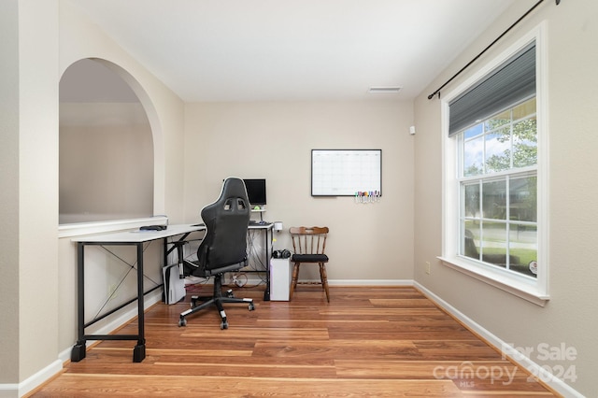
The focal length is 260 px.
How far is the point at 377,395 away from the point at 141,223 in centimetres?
255

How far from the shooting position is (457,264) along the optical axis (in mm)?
2445

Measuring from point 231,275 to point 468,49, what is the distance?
369 centimetres

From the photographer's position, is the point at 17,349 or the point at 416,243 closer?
the point at 17,349

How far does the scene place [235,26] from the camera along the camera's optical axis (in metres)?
2.07

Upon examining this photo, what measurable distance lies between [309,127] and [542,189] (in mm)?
2577

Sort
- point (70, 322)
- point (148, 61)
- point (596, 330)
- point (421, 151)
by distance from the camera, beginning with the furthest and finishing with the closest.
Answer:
1. point (421, 151)
2. point (148, 61)
3. point (70, 322)
4. point (596, 330)

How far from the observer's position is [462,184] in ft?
8.55

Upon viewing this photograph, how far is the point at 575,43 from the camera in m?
1.41

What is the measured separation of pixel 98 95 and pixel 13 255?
275 cm

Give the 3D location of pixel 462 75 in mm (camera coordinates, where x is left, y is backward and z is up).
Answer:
(-1544, -2408, 1166)

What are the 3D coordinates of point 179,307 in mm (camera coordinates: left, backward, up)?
(1304, -2799, -1191)

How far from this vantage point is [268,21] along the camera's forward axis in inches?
78.9

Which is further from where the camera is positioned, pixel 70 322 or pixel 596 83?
pixel 70 322

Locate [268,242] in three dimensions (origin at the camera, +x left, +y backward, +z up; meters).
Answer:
(0.38, -3.24, -0.55)

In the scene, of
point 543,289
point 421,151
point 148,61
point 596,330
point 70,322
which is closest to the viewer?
point 596,330

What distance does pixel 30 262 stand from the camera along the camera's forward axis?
154 centimetres

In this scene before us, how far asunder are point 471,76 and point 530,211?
1.28 metres

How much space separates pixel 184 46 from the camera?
2334 millimetres

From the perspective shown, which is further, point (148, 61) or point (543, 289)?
point (148, 61)

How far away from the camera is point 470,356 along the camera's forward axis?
1.86 metres

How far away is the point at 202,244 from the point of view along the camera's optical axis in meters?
2.34

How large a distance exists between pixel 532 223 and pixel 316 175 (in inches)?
90.9
